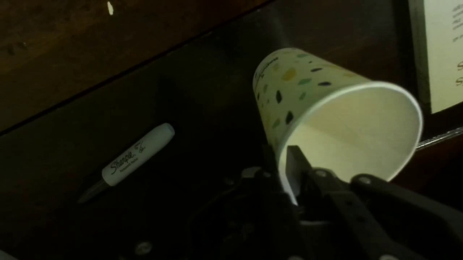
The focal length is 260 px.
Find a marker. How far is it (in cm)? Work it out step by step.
Pixel: (156, 139)
Opposite edges: (118, 156), (131, 172)
Span in pixels = √((131 − 118)² + (172 − 156)²) = 21 px
Real span ≈ 2.0 cm
Distance = focal length × real span ÷ span in pixels = 260 × 2.0 ÷ 21 = 24.8 cm
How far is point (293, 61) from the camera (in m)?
0.191
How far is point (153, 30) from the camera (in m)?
0.206
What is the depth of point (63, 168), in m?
0.272
